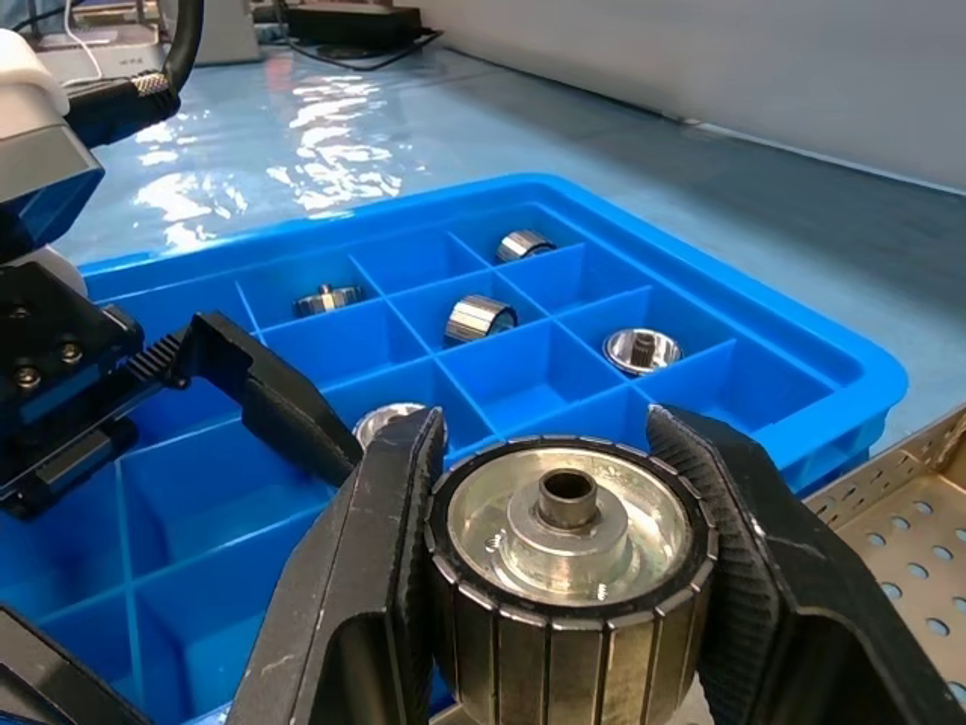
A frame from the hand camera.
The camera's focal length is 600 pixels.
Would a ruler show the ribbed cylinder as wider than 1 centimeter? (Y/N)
Y
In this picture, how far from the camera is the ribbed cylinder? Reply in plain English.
Approximately 24.7 centimeters.
